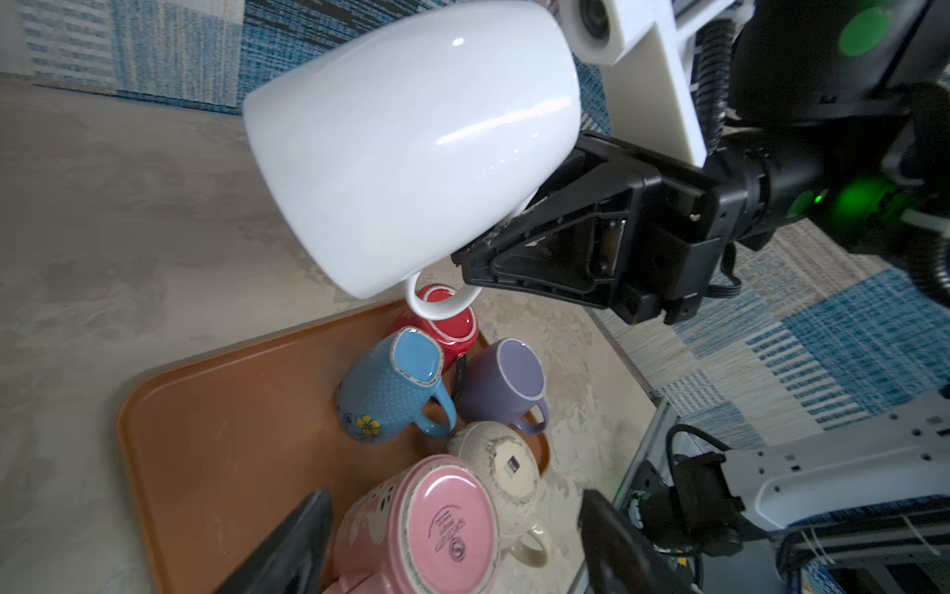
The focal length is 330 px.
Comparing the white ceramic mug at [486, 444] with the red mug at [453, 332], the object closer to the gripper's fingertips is the white ceramic mug.
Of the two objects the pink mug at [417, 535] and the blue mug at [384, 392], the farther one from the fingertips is the blue mug.
